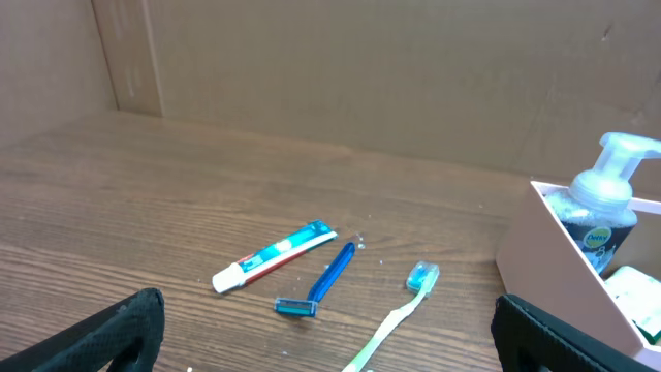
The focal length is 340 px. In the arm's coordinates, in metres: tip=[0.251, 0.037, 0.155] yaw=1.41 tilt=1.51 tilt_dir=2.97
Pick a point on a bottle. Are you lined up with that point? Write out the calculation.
Bottle: pixel (595, 216)
Spot straight below the gripper: below the picture
Offset right in the picture ≈ 0.232 m
Offset up in the picture ≈ 0.167 m
Picture right, in the arm's axes = (cos(yaw), sin(yaw)) = (cos(1.41), sin(1.41)) = (0.160, 0.987)
Picture up, in the arm's axes = (-sin(yaw), cos(yaw)) = (-0.987, 0.160)
Move = offset right · picture right + offset up · picture up = 0.232 · (0.160, 0.987) + 0.167 · (-0.987, 0.160) = (-0.128, 0.256) m
Goal = tip + move = (0.251, 0.037) + (-0.128, 0.256) = (0.123, 0.293) m
Length of the move = √((-0.128)² + 0.256²) = 0.286 m
Lined up (within 0.02 m)? 0.286 ≥ 0.02, so no
